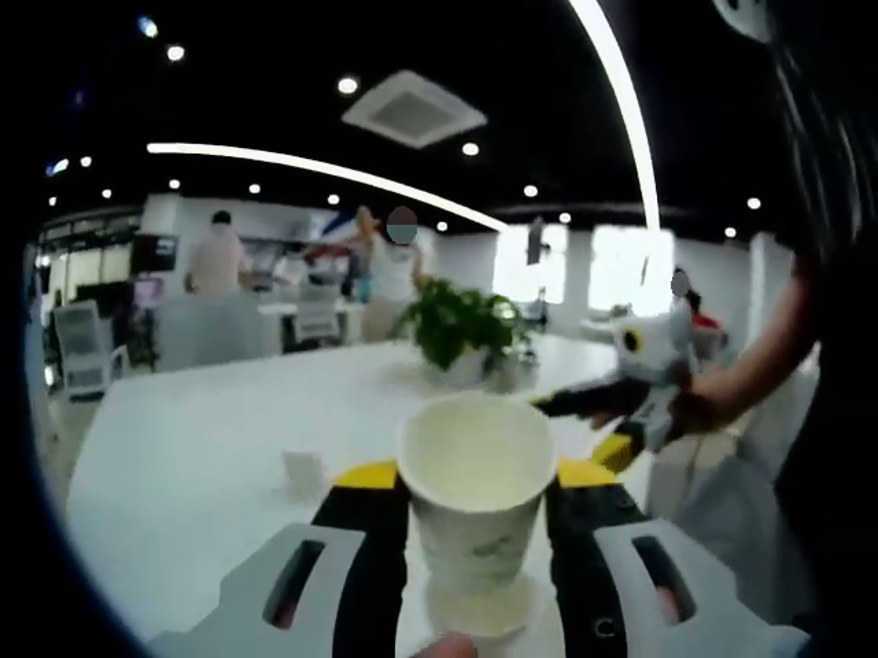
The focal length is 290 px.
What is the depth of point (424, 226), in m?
6.69
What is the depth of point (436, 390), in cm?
81.1
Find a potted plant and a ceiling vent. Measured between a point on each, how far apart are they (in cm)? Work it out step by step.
Potted plant: pixel (464, 332), depth ≈ 78.8 cm
Ceiling vent: pixel (409, 110), depth ≈ 179.7 cm
Difference in the image plane ≈ 188.1 cm
Depth difference = 179.7 - 78.8 = 100.9 cm
Total distance = √(difference in the image plane² + depth difference²) = √(188.1² + 100.9²) = 213.5 cm
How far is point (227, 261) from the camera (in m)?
1.61
